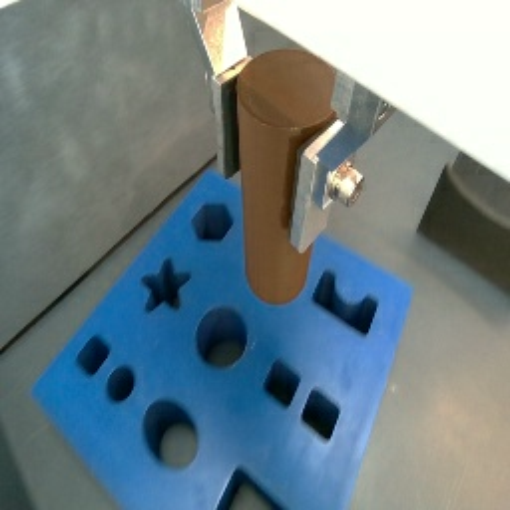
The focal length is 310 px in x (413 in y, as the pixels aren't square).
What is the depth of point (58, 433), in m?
0.275
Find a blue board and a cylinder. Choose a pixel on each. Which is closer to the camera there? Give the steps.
Blue board: pixel (289, 423), depth ≈ 22.4 cm
Cylinder: pixel (283, 96), depth ≈ 12.7 cm
Compare the depths: 12.7 < 22.4
Closer to the camera: cylinder
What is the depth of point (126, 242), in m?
0.376
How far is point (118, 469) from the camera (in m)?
0.214
